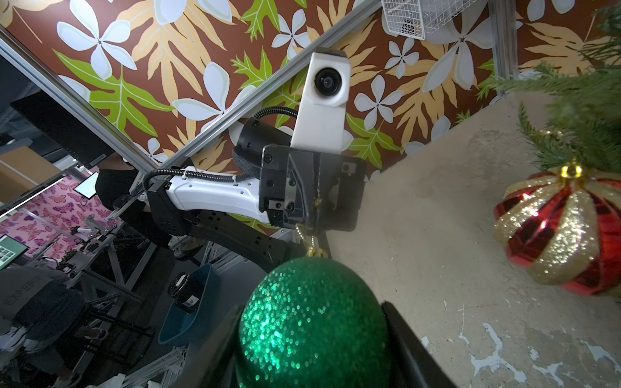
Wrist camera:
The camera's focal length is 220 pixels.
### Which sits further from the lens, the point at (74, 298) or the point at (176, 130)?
the point at (74, 298)

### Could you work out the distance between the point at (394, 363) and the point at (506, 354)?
0.395 meters

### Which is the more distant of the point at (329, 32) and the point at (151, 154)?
the point at (151, 154)

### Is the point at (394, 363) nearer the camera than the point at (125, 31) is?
yes

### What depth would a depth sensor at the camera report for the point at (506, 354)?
0.314 meters

